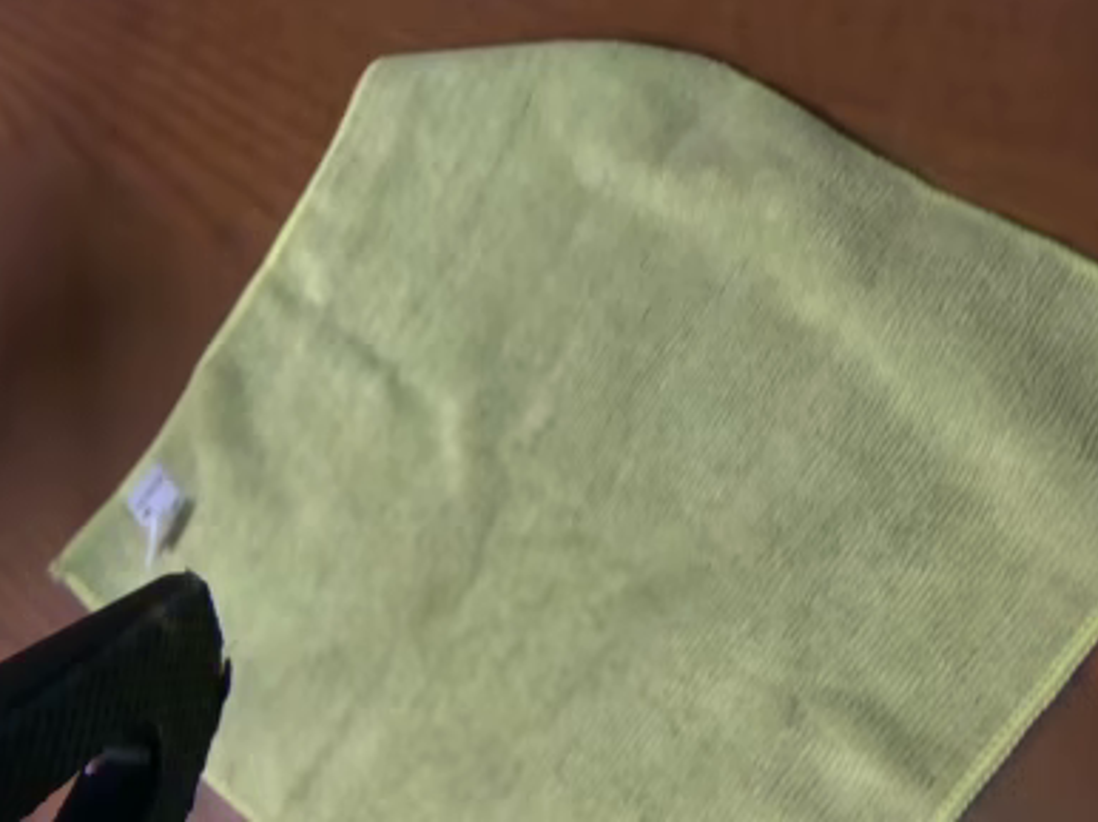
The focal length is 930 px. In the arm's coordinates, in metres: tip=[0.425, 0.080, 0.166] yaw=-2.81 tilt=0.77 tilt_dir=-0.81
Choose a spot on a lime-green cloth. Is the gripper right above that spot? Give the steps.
Lime-green cloth: pixel (684, 450)
Where the gripper would land: (897, 587)
Error right in the picture ~ -0.062 m
Error up in the picture ~ 0.039 m
Picture right, in the arm's axes = (cos(yaw), sin(yaw)) = (cos(-2.81), sin(-2.81)) = (-0.946, -0.326)
Picture up, in the arm's axes = (-sin(yaw), cos(yaw)) = (0.326, -0.946)
Move = error right * picture right + error up * picture up = -0.062 * (-0.946, -0.326) + 0.039 * (0.326, -0.946) = (0.071, -0.017) m
Target = tip + move = (0.425, 0.080) + (0.071, -0.017) = (0.496, 0.063) m
Length of the move = sqrt(0.071**2 + (-0.017)**2) = 0.073 m
Lined up (within 0.02 m)? 0.073 >= 0.02, so no
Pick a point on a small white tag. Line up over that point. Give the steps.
Small white tag: pixel (155, 499)
Where the gripper would land: (897, 587)
Error right in the picture ~ -0.285 m
Error up in the picture ~ 0.026 m
Picture right, in the arm's axes = (cos(yaw), sin(yaw)) = (cos(-2.81), sin(-2.81)) = (-0.946, -0.326)
Picture up, in the arm's axes = (-sin(yaw), cos(yaw)) = (0.326, -0.946)
Move = error right * picture right + error up * picture up = -0.285 * (-0.946, -0.326) + 0.026 * (0.326, -0.946) = (0.278, 0.068) m
Target = tip + move = (0.425, 0.080) + (0.278, 0.068) = (0.703, 0.148) m
Length of the move = sqrt(0.278**2 + 0.068**2) = 0.286 m
Lined up to begin with (within 0.02 m)? 0.286 >= 0.02, so no
